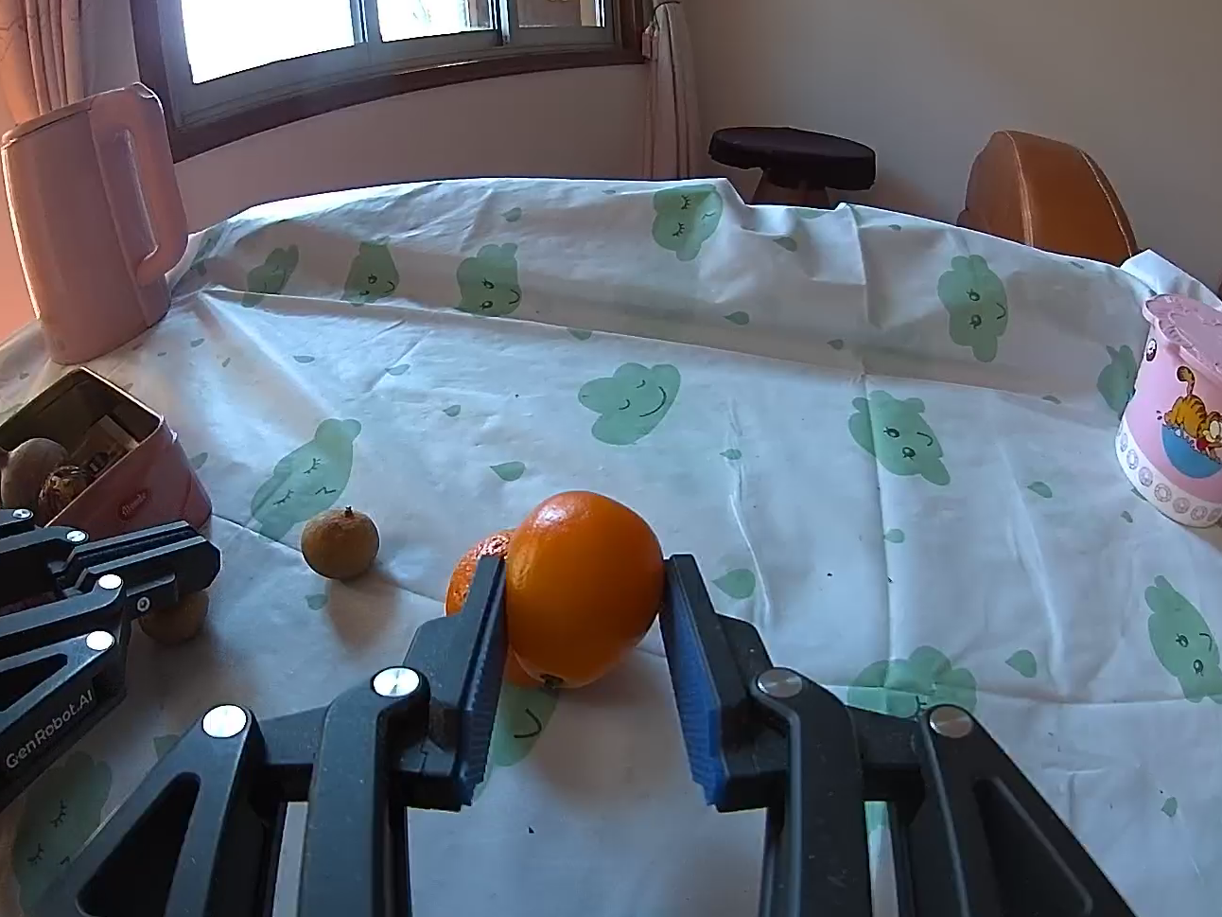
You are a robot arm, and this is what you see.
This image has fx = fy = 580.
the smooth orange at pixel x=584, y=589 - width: 3.0 cm
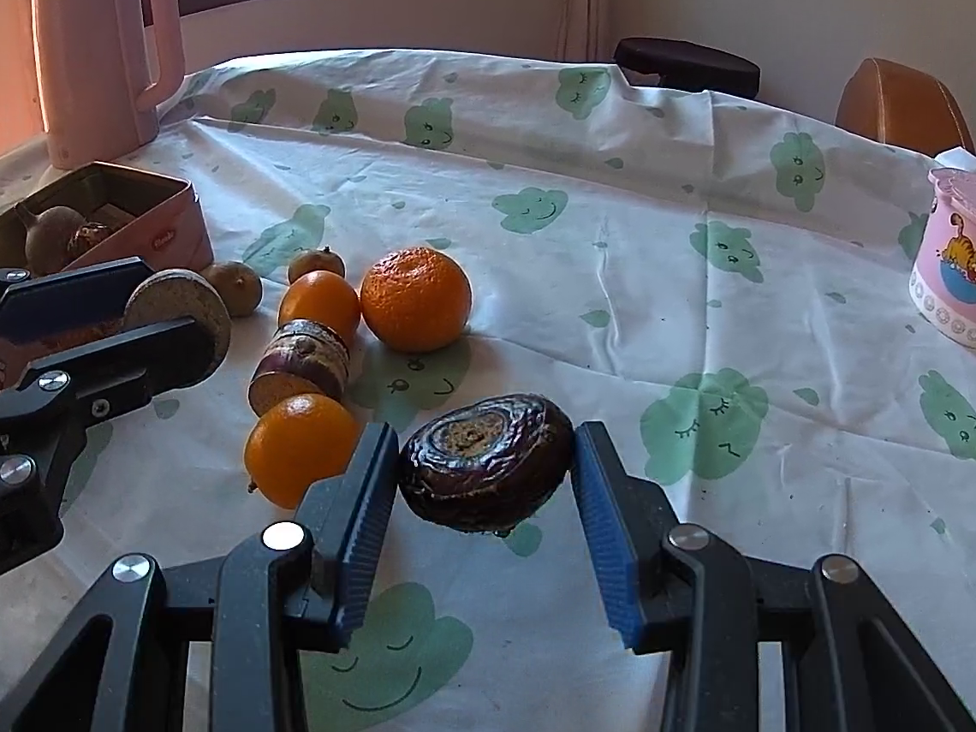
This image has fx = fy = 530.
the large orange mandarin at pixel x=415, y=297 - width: 4.5 cm
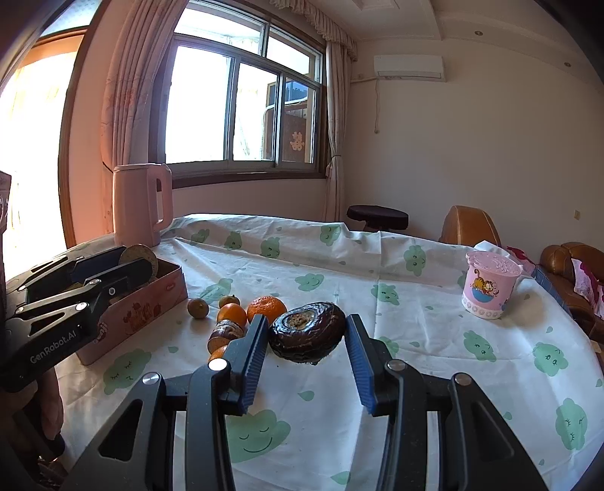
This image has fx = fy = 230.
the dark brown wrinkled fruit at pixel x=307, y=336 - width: 3.7 cm
